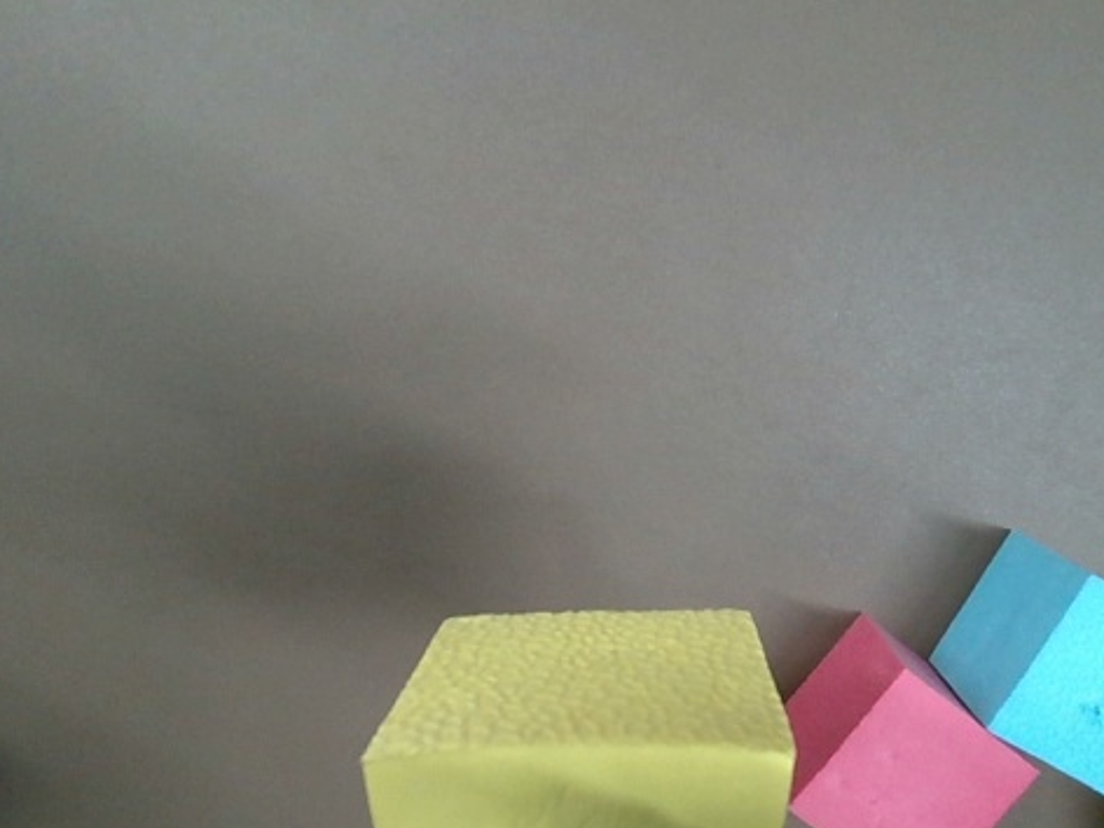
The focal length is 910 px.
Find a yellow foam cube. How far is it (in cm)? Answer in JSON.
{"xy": [578, 775], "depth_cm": 12.0}
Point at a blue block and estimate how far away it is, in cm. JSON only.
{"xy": [1077, 674], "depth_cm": 28.0}
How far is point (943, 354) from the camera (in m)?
0.319
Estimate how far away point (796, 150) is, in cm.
30.5
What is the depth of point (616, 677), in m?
0.139
